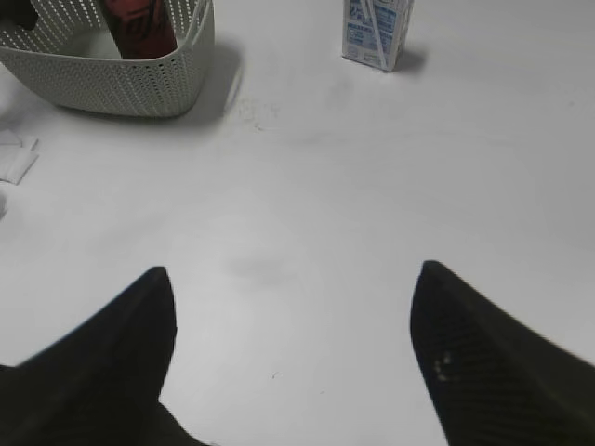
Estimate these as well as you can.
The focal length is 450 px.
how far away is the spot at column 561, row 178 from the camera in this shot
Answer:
Approximately 42.4 cm
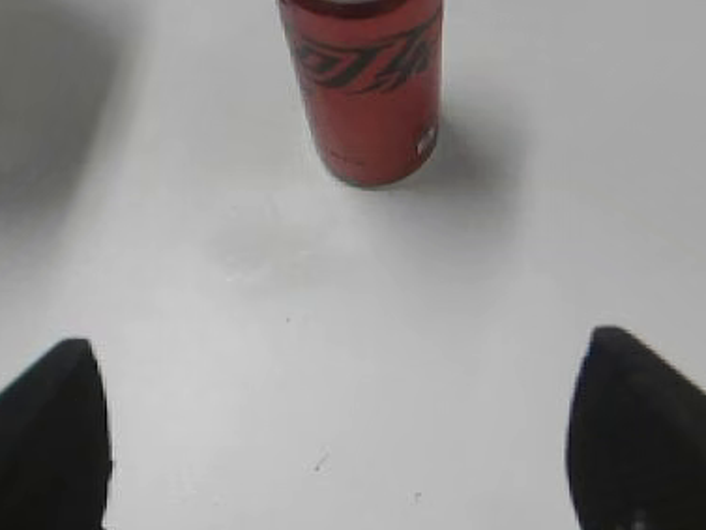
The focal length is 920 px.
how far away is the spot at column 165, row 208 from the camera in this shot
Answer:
Approximately 39.0 cm
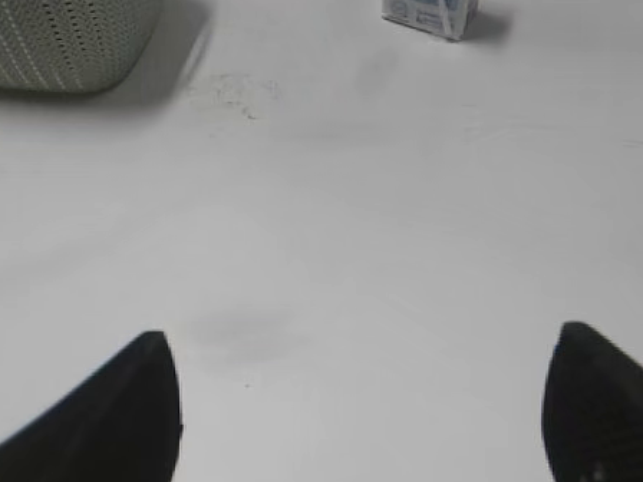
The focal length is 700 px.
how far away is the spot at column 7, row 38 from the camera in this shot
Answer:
Approximately 41.6 cm
